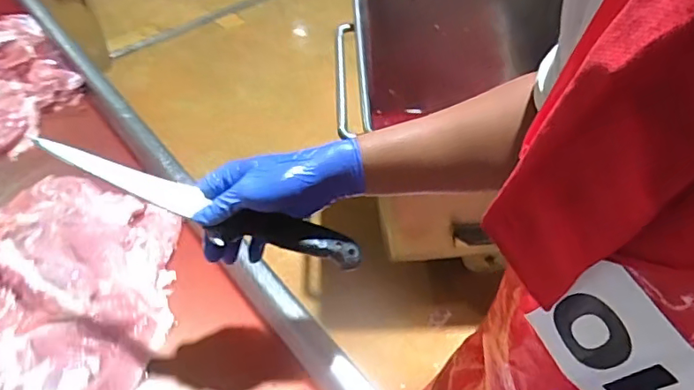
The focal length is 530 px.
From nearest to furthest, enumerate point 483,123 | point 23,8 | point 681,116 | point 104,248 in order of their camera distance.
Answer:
point 681,116, point 483,123, point 104,248, point 23,8

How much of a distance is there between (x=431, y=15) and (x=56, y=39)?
1.06 meters

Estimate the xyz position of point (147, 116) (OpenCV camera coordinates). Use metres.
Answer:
(-0.764, -0.302, 2.033)

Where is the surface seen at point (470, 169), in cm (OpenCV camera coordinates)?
(10.7, -2.2, 46.0)

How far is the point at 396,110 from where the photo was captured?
184.6cm

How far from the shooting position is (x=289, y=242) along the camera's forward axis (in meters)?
0.49

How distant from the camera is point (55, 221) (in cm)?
67.8

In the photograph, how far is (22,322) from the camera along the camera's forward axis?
1.900ft

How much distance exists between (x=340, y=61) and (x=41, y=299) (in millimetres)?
1075

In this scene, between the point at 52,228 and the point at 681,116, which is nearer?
the point at 681,116

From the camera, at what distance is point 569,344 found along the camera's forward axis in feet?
0.79

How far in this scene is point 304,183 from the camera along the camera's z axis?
455 millimetres

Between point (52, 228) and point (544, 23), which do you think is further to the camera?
point (544, 23)

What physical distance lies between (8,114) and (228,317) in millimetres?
506

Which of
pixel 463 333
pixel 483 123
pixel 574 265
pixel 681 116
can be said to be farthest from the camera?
pixel 463 333

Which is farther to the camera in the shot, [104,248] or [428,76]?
[428,76]

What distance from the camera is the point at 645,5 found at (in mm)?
167

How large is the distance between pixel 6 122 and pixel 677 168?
903 mm

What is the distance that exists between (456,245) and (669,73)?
1295mm

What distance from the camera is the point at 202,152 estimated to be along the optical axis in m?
2.00

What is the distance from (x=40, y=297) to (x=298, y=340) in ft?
0.95

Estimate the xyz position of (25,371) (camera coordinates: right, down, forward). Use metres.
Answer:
(-0.323, 0.177, 0.534)

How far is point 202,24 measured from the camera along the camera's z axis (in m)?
2.56
